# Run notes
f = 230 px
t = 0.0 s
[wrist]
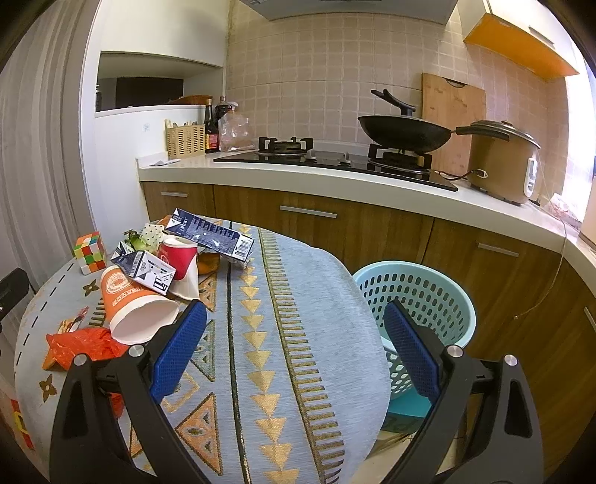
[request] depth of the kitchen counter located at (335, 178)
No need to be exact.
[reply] Around 48 cm.
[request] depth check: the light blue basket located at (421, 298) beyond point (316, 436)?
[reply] Yes.
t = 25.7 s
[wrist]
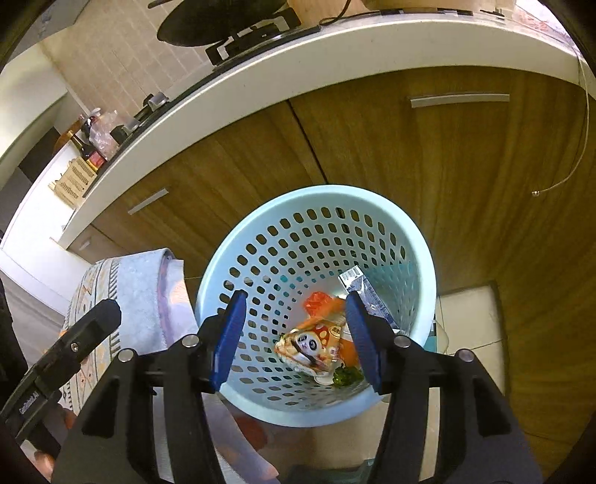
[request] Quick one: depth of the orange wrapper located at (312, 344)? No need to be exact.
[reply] Around 32 cm.
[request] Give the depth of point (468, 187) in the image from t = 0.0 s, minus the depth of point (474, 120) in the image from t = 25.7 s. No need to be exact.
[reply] 36 cm.
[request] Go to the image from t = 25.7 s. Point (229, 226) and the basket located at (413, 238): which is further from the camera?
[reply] Point (229, 226).
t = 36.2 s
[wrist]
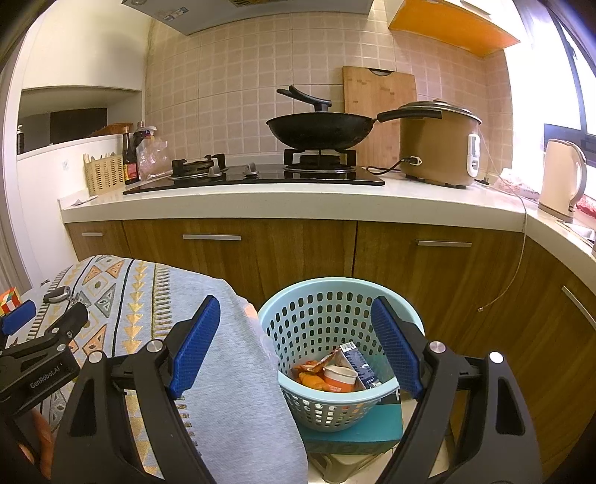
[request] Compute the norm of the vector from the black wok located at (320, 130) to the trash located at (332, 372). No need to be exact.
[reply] Around 55 cm.
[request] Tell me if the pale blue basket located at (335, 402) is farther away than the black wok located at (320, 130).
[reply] No.
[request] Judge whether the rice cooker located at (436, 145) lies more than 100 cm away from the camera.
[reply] No.
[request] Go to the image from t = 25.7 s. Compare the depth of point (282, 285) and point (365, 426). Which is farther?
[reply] Point (365, 426).
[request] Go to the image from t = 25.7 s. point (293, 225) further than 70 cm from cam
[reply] No.
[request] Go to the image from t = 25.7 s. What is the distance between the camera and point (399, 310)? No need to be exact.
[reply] Around 30 cm.
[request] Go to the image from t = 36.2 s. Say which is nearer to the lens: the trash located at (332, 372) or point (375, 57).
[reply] The trash located at (332, 372).
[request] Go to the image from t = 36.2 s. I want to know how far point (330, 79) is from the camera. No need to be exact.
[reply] Around 77 cm.
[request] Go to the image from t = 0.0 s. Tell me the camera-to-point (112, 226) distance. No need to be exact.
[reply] Around 65 cm.
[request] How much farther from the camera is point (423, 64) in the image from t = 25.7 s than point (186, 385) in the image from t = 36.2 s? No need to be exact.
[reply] 8 cm.
